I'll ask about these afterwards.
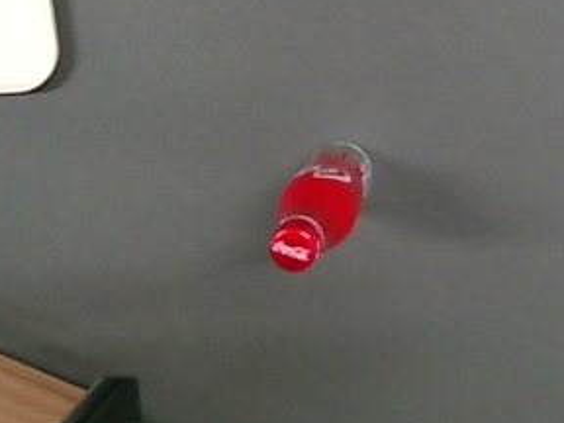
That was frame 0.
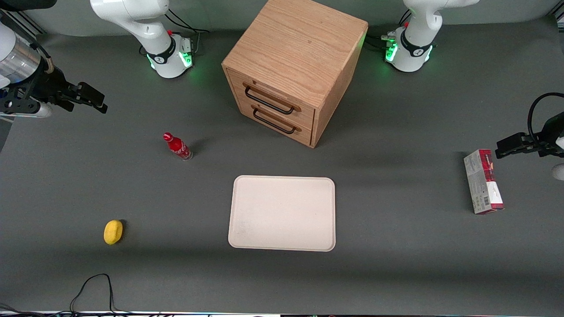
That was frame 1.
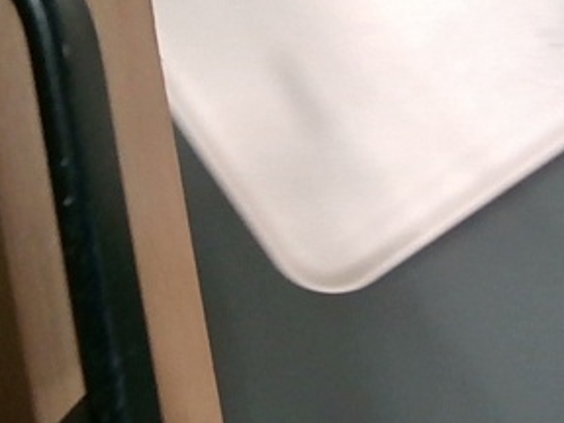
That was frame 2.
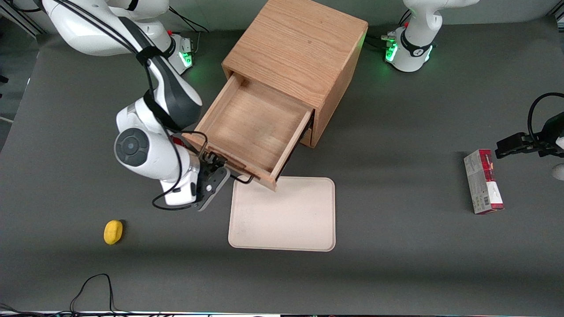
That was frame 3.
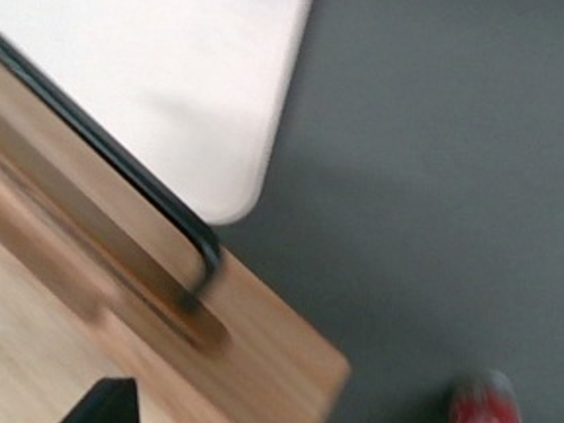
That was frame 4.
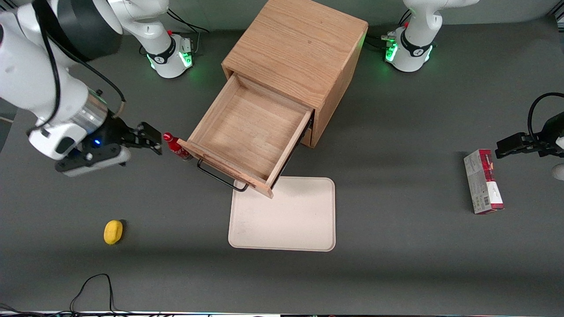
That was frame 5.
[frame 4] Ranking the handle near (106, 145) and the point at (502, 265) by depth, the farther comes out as the point at (502, 265).
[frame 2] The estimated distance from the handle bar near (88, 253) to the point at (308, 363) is 11.6 inches.
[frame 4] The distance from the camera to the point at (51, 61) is 24.0 inches.
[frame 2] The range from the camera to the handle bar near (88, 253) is 5.1 inches.
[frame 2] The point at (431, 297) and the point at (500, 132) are 3.6 inches apart.
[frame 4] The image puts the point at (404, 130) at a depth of 22.1 inches.
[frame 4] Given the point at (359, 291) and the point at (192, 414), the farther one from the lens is the point at (359, 291).
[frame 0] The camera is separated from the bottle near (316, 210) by 18.5 inches.
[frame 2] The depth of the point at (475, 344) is 15.0 inches.
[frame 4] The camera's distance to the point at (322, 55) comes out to 22.3 inches.
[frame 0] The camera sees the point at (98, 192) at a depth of 25.3 inches.
